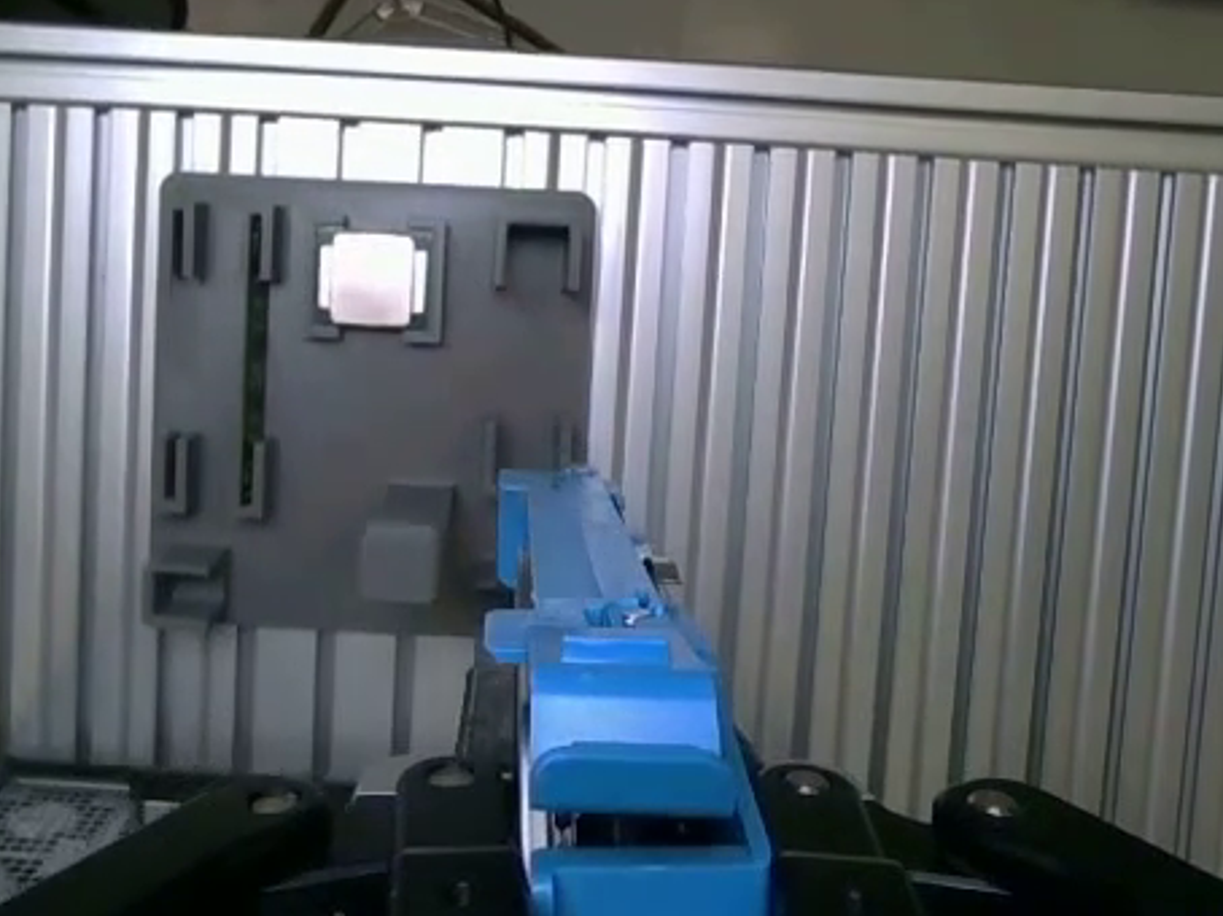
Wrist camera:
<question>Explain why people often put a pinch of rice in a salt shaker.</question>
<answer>The rice absorbs moisture and helps keep the salt from clumping.</answer>
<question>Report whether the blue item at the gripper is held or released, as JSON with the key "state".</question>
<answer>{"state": "held"}</answer>
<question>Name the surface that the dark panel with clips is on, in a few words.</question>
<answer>A ribbed, silvery metal surface</answer>
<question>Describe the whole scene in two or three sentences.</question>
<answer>A black gripper holds a long blue plastic part in front of a ribbed, silvery metal surface. A dark grey panel with raised clips and slots sits on that surface, with a bright white squarish piece near its top. Some dark objects and cables are partly visible beyond the metal edge.</answer>
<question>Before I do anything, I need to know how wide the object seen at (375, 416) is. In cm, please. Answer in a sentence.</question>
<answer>Side to side, the width of the object seen at (375, 416) is about 20.6 centimeters.</answer>
